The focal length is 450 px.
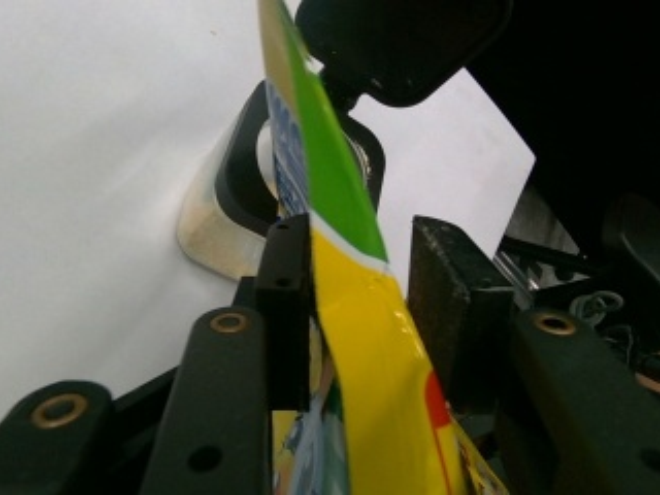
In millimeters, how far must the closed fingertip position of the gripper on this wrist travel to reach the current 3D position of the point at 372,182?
109

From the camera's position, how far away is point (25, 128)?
0.214 m

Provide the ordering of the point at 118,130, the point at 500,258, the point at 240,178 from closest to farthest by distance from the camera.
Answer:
1. the point at 240,178
2. the point at 118,130
3. the point at 500,258

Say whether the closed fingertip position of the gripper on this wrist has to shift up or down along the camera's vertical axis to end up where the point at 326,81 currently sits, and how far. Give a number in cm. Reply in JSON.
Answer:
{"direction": "up", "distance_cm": 8.3}

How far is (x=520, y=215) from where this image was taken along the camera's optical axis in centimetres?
146.2

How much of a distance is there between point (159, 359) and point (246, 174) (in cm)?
10.6

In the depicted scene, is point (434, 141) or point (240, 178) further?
point (434, 141)

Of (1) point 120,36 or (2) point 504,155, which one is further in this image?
(2) point 504,155

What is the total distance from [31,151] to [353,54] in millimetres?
162

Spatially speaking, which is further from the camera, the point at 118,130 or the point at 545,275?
the point at 545,275

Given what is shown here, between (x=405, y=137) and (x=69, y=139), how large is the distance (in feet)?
0.790

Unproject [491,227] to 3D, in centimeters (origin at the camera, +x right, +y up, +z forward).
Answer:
(14.0, 1.7, 39.1)

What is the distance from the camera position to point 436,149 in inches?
14.94

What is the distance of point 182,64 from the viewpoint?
271mm

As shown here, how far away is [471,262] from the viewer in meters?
0.086

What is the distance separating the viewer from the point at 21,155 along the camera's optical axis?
8.25 inches

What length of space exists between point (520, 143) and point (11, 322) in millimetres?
442

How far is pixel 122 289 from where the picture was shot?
0.717 ft

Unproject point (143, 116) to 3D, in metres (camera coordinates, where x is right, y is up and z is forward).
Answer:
(-0.105, 0.074, 0.248)

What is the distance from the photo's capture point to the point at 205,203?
21.3cm

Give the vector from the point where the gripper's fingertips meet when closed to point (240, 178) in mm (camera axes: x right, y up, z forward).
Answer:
(-43, 30, 68)

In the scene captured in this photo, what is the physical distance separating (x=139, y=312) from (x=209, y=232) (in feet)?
0.177

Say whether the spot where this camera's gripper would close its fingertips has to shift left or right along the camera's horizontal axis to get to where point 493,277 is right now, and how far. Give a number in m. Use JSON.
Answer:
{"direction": "right", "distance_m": 0.023}

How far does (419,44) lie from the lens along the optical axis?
0.638 feet

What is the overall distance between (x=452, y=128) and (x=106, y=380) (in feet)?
1.095

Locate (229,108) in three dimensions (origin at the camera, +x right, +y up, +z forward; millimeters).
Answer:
(-63, 88, 281)

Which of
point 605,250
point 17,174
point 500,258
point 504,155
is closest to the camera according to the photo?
point 17,174
